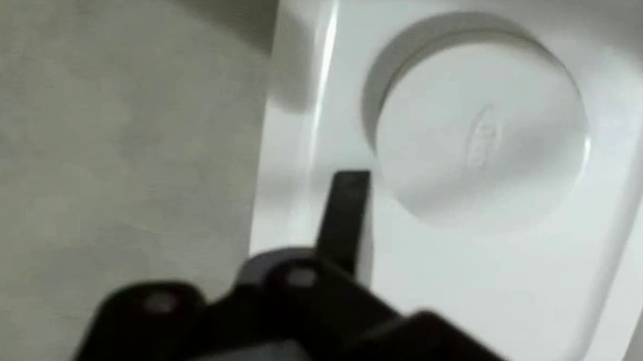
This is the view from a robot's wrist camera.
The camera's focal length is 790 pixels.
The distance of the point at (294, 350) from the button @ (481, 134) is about 90 millimetres.
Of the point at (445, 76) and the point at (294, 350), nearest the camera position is the point at (294, 350).
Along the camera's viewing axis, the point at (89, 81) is 386 millimetres out.
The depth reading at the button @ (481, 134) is 186 millimetres.
